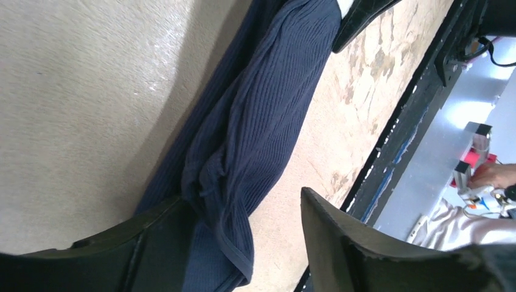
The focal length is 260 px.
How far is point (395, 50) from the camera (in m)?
0.255
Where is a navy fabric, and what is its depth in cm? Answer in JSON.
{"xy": [224, 163], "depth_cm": 12.1}
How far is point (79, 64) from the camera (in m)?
0.096
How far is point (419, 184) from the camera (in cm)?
49.8
